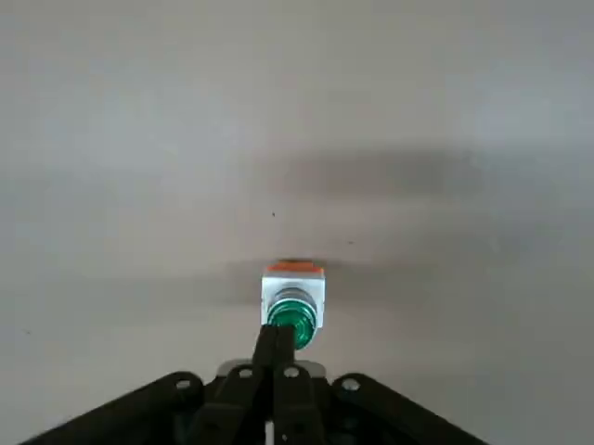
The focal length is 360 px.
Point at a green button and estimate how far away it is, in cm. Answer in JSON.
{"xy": [290, 312], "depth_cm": 18.5}
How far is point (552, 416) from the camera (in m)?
0.274
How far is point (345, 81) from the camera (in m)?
0.229
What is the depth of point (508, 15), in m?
0.221
